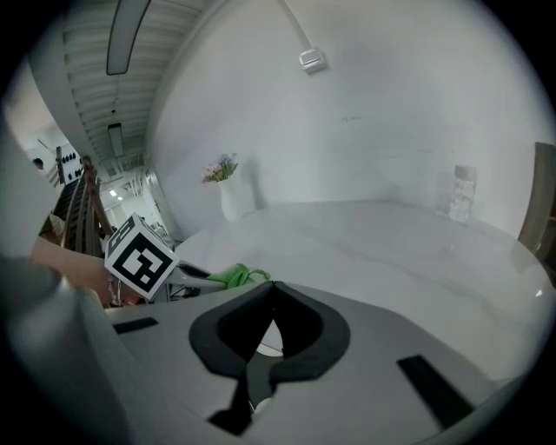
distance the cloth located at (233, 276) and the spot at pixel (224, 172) Best guess: 46.8cm.
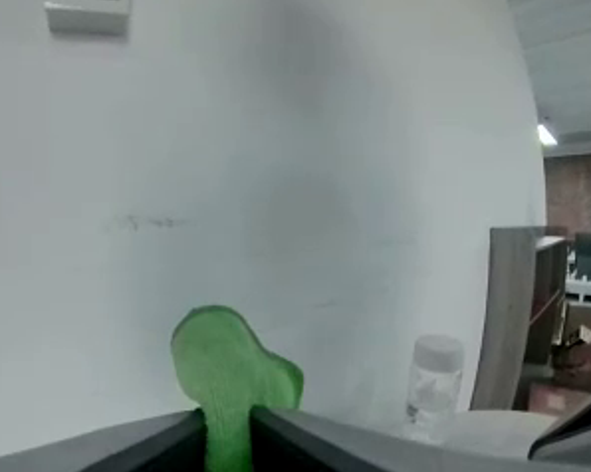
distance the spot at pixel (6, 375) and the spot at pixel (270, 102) Best guess: 46.7cm.
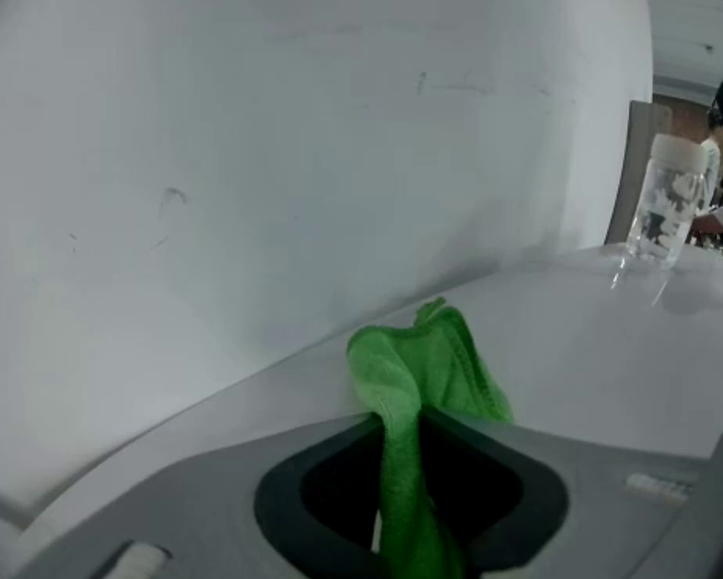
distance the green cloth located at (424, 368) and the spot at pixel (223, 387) Best guess: 13.7cm.
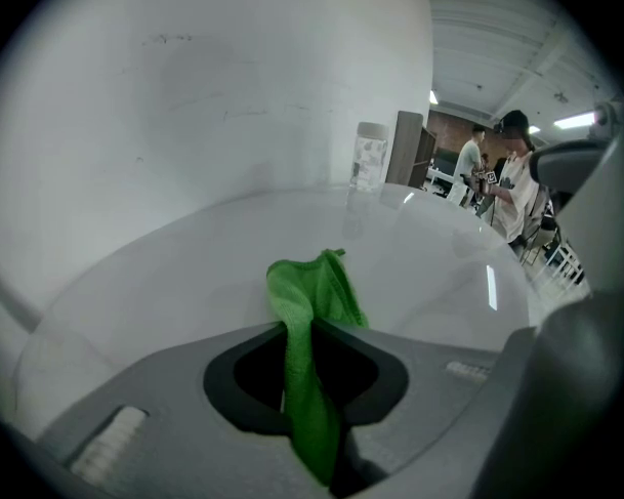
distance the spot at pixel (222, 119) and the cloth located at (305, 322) Best guess: 32.8cm.
